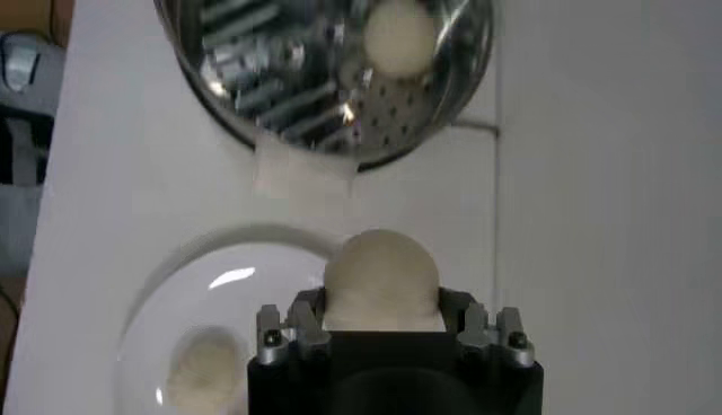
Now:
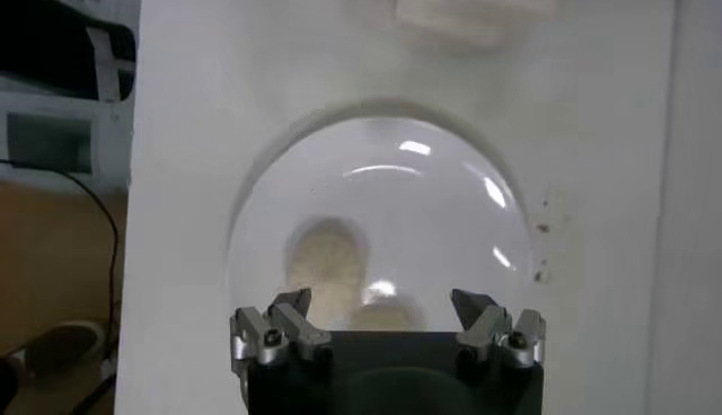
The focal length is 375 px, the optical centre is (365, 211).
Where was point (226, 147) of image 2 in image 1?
[120, 268]
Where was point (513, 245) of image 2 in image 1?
hidden
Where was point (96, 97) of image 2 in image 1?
[11, 182]
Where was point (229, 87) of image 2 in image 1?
[127, 216]
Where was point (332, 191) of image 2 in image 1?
[214, 304]
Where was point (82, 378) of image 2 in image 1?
out of view
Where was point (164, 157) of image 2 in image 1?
[59, 278]
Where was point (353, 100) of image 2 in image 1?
[237, 225]
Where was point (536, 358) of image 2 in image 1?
on the gripper
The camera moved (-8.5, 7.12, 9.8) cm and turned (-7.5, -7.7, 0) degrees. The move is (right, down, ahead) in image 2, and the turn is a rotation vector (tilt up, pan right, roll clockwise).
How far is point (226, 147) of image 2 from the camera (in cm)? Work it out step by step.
Same point in image 1: (120, 268)
Lens distortion: small
With the camera's turn undone = (120, 268) rotated by (7.5, 7.7, 0) degrees = (189, 216)
Disparity in y = 216 - 147 = 69 px
Pixels from centre = 216 - 211 = 5 px
Depth = (focal length * move down - pixels from centre * move ahead) / disparity = (375 * 7.12 - 5 * 9.8) / 69 = (2670 - 49) / 69 = 2621 / 69 = 38.0 cm
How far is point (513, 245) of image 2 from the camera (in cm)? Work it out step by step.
Same point in image 1: hidden, so can't triangulate
Depth by eye ~ 40.7 cm
